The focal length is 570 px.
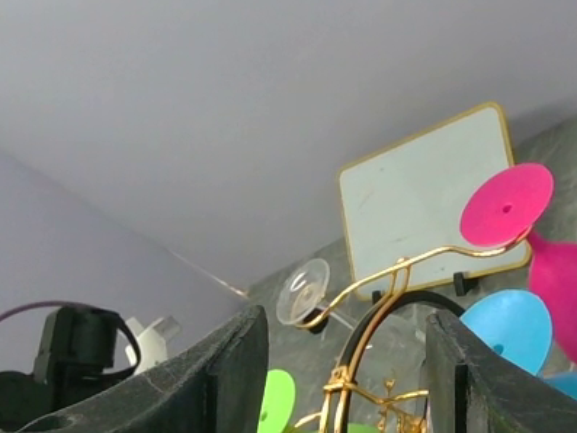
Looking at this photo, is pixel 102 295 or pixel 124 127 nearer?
pixel 124 127

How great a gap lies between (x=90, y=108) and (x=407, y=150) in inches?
19.62

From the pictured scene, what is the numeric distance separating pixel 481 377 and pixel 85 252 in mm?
1059

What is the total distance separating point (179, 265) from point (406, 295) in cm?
82.1

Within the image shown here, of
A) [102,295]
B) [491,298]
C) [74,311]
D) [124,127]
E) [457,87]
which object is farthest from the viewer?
[102,295]

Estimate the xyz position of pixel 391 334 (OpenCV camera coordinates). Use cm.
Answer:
(14.7, 16.9, 79.7)

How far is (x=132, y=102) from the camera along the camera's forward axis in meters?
0.920

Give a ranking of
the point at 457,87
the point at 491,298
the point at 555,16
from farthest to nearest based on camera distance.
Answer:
the point at 457,87, the point at 555,16, the point at 491,298

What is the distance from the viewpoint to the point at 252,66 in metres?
0.825

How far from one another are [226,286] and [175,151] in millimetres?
378

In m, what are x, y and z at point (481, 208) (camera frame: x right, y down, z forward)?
(0.143, -0.006, 0.409)

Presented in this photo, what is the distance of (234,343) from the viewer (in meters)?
0.119

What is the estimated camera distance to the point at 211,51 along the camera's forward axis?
2.702 feet

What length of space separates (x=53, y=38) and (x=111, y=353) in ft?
1.587

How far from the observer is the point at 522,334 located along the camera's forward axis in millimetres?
298

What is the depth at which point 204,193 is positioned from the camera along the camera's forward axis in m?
1.048

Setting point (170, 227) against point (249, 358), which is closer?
point (249, 358)

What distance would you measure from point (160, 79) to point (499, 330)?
0.693 metres

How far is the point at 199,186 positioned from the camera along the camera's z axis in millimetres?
1036

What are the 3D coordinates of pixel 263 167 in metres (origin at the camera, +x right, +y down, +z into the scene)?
(-0.038, -0.080, 0.970)

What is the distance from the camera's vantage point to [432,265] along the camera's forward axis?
757 millimetres

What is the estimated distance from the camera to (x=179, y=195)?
1.064m

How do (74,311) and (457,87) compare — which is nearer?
(74,311)
